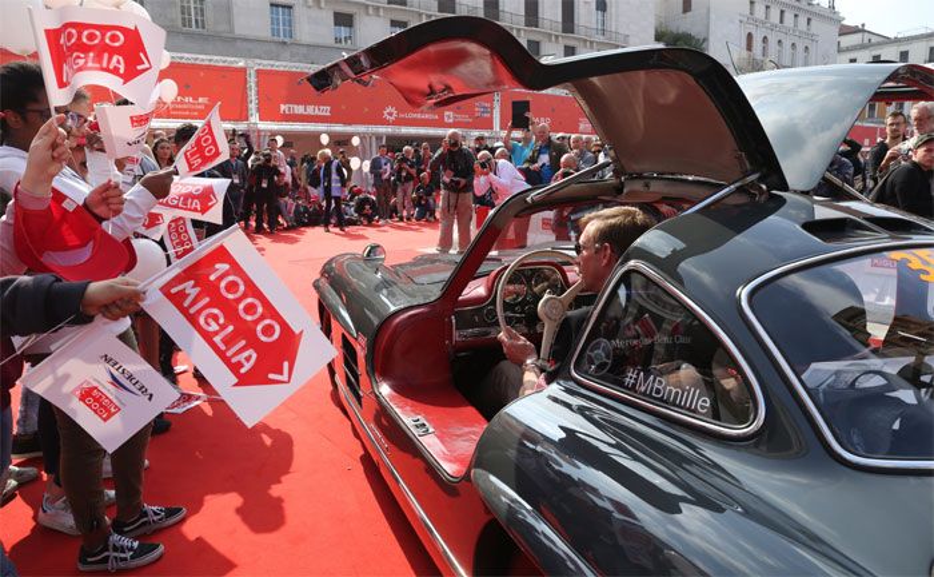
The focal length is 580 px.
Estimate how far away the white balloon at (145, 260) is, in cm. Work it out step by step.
Edge pixels: (143, 238), (143, 282)
Actual size: about 18.7 cm
Apparent size = 282 - 238 = 44 px
Depth = focal length * actual size / apparent size = 580 * 18.7 / 44 = 246.5 cm
